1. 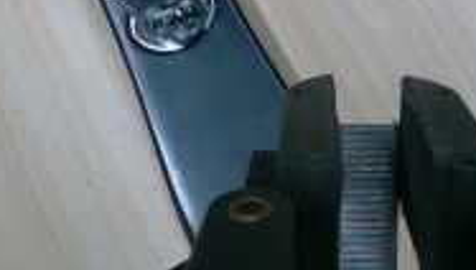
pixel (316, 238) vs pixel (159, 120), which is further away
pixel (159, 120)

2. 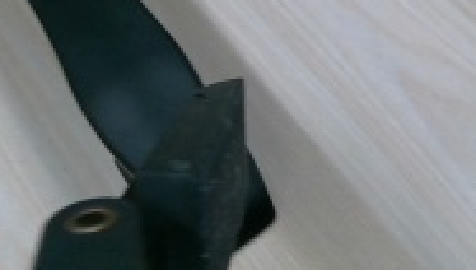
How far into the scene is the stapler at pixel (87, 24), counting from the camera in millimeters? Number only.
229

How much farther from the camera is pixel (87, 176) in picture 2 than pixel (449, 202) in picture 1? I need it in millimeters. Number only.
185

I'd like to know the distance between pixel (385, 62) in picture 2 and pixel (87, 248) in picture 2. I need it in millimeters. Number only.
216

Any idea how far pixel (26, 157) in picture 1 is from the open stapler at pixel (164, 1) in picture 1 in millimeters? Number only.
72

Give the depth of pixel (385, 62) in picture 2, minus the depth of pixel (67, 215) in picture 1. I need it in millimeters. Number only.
64

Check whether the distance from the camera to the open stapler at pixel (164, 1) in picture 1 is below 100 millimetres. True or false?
false

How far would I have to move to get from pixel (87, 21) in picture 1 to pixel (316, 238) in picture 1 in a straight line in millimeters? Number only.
148

